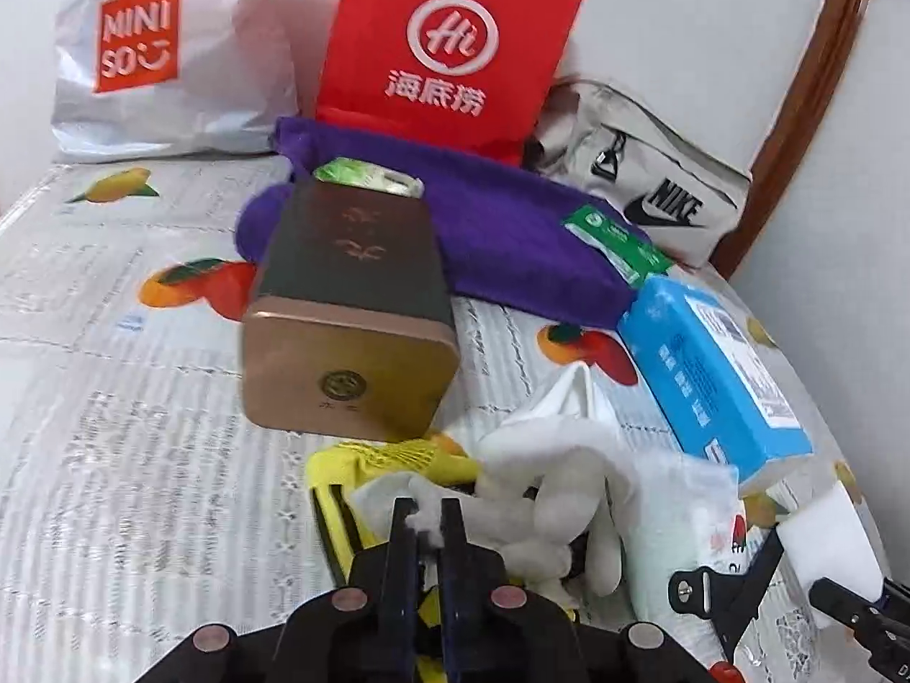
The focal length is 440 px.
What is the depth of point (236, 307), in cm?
21.9
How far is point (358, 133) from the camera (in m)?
0.363
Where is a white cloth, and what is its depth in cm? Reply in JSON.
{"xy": [546, 483], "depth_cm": 12.9}
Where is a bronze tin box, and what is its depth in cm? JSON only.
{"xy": [352, 302], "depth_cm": 15.1}
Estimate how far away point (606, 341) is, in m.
0.303
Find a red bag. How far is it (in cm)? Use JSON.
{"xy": [446, 36], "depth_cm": 31.1}
